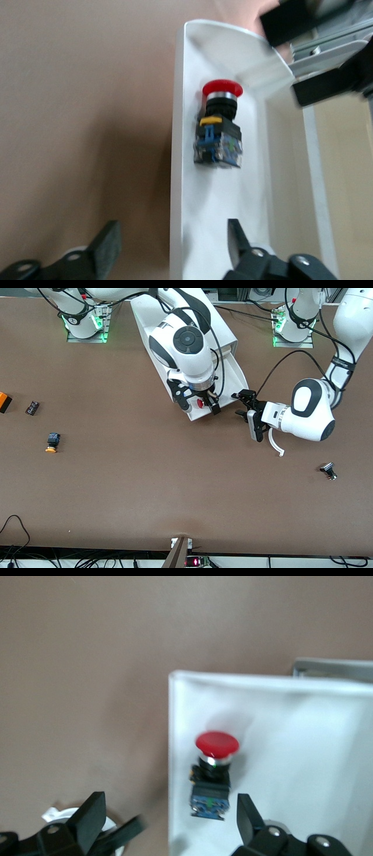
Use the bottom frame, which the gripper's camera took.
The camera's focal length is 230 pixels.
- how far forward must the claw go to be level with the button near (213, 771)
- 4.4 centimetres or so.
- What's the horizontal offset of the button near (213, 771) from the tool tip in this view?
- 3.5 centimetres to the right, approximately.
